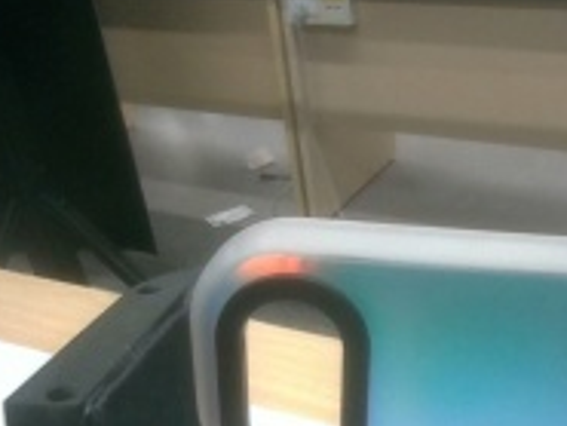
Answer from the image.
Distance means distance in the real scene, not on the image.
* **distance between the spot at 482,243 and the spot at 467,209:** 1.98 m
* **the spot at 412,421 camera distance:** 0.08 m
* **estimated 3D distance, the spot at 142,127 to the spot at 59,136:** 1.39 m
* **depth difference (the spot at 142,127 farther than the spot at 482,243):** 2.88 m
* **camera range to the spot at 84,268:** 1.72 m
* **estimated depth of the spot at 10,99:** 1.54 m
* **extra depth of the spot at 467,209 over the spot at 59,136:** 0.40 m
